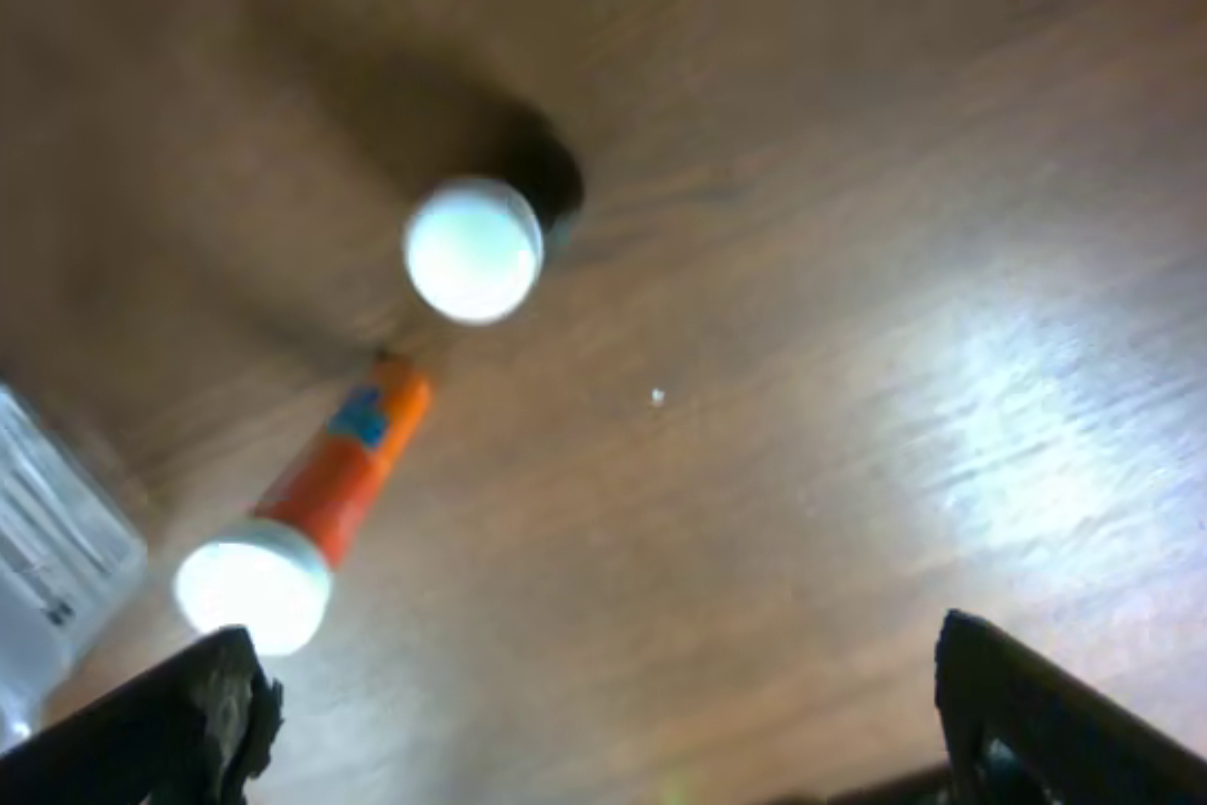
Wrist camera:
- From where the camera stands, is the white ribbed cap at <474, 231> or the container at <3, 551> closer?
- the white ribbed cap
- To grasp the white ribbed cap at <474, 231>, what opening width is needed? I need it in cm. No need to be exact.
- 3 cm
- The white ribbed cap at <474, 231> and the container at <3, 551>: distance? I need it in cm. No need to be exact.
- 23 cm
